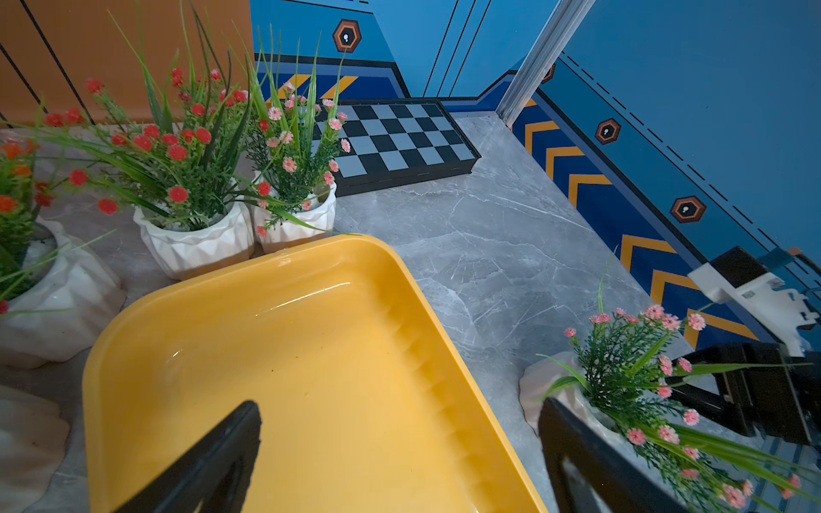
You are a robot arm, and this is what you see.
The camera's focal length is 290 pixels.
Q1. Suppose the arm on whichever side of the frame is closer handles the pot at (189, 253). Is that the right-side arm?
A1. no

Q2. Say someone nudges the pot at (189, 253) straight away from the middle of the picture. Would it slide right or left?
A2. left

